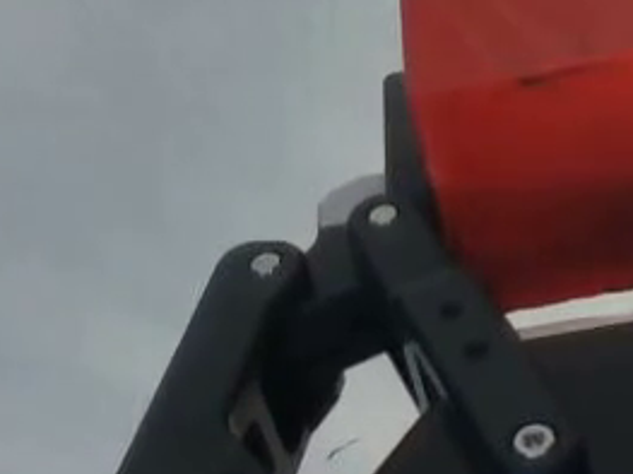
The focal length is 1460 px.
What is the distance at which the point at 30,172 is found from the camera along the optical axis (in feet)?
1.50

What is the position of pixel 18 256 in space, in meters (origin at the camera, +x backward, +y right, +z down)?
(-0.483, -0.097, 0.006)

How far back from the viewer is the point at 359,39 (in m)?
0.42

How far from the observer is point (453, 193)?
0.604 feet

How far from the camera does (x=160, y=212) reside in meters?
0.47

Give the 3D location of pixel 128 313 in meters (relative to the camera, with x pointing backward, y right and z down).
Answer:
(-0.500, -0.063, 0.026)

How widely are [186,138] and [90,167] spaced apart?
0.03 m

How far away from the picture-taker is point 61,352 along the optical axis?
1.687ft

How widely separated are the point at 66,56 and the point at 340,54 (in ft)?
0.26

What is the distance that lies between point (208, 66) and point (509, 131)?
25.7 centimetres

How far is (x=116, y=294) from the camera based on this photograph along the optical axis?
0.49 metres

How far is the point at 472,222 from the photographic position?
18.7 cm

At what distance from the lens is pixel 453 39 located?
181 millimetres

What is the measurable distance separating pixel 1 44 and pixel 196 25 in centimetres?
5.6

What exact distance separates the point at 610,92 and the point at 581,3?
0.01 m

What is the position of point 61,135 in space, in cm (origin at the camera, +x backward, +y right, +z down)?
(-44.7, -7.6, -3.0)

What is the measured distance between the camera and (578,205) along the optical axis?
0.19 m

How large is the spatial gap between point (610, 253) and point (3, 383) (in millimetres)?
370
